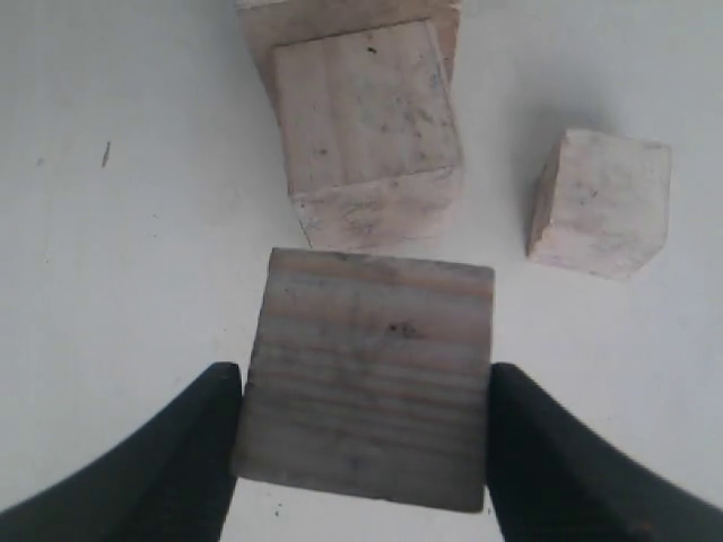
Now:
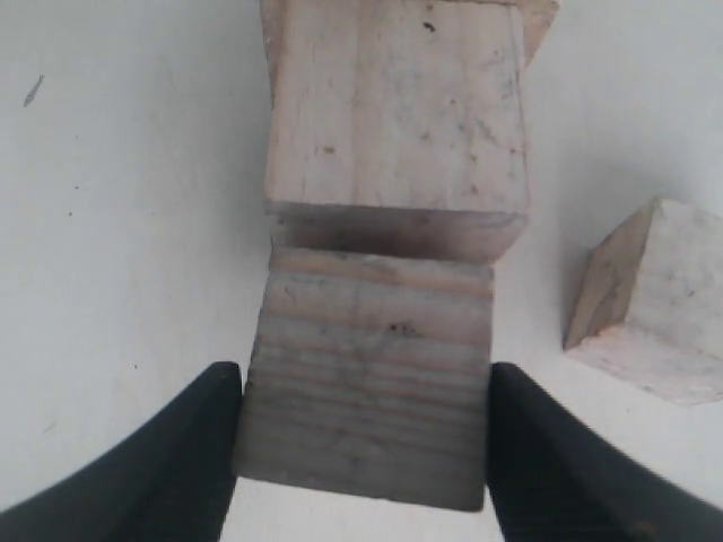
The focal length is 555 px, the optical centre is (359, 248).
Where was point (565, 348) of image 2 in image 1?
[528, 256]
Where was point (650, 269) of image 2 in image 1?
[563, 183]
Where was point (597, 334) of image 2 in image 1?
[540, 238]
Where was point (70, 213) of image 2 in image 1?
[154, 236]
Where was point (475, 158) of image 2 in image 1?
[419, 135]
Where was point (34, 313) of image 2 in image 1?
[148, 309]
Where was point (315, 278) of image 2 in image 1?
moved
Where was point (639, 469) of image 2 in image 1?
on the gripper
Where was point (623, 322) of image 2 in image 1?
[549, 223]
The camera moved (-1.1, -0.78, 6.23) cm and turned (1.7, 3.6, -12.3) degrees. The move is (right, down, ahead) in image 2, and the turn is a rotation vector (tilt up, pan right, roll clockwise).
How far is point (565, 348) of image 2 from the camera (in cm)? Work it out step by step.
In image 1: (528, 256)
Lens distortion: small
Corrected for the turn = (528, 256) rotated by (-1.7, -3.6, 12.3) degrees = (484, 304)
Shift in x = 484 - 565 = -81 px
Pixels from centre = 484 - 359 = 125 px
Depth = (focal length × move right - pixels from centre × move ahead) / shift = (555 × (-1.1) - 125 × 6.23) / (-81) = (-610.5 - 778.75) / (-81) = -1389.25 / (-81) = 17.2 cm
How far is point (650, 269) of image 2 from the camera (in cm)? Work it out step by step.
In image 1: (563, 183)
Lens distortion: small
Corrected for the turn = (563, 183) rotated by (-1.7, -3.6, 12.3) degrees = (531, 241)
Shift in x = 531 - 650 = -119 px
Pixels from centre = 531 - 359 = 172 px
Depth = (focal length × move right - pixels from centre × move ahead) / shift = (555 × (-1.1) - 172 × 6.23) / (-119) = (-610.5 - 1071.56) / (-119) = -1682.06 / (-119) = 14.1 cm
